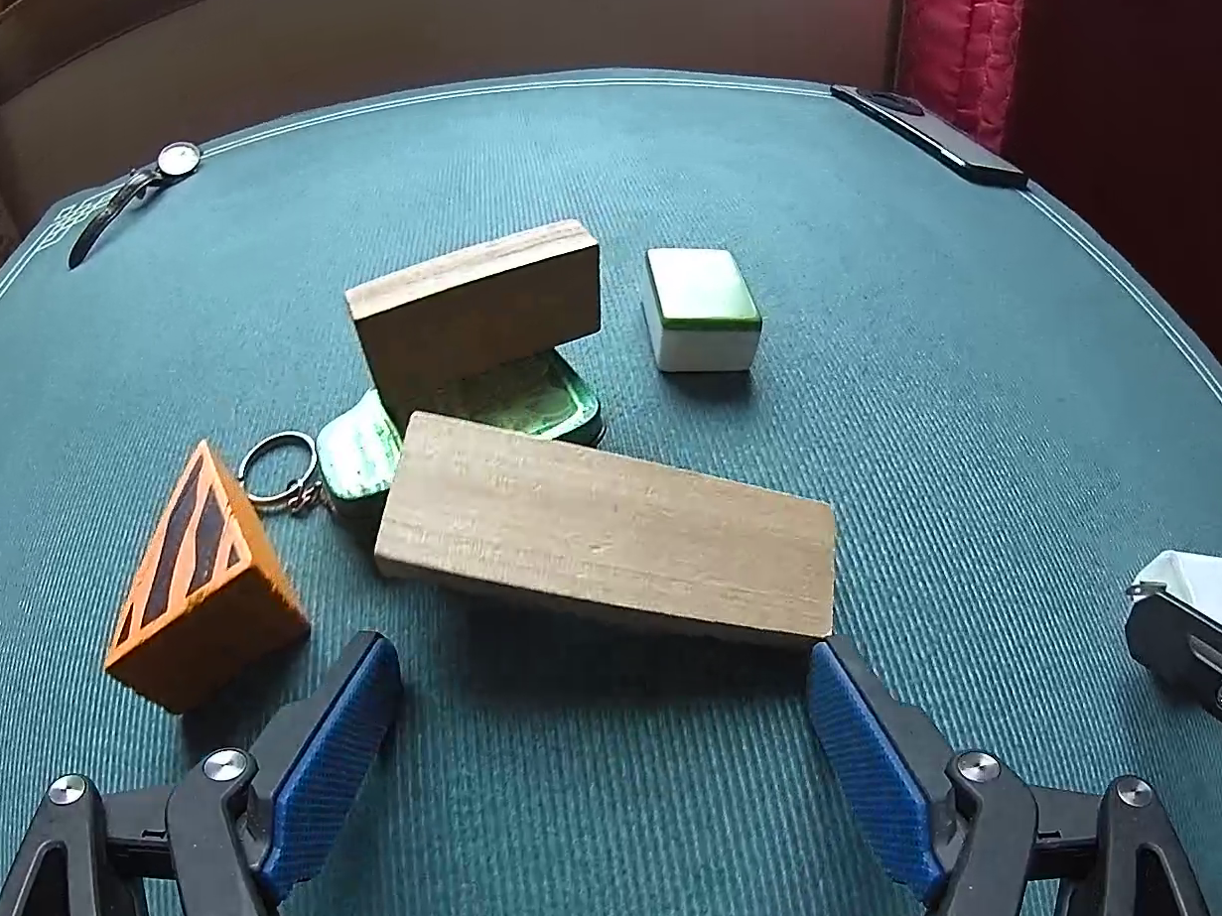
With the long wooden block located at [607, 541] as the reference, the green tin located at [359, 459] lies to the left in the picture.
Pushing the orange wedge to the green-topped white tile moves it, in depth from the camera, farther
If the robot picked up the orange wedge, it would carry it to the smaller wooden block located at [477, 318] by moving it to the right in the frame.
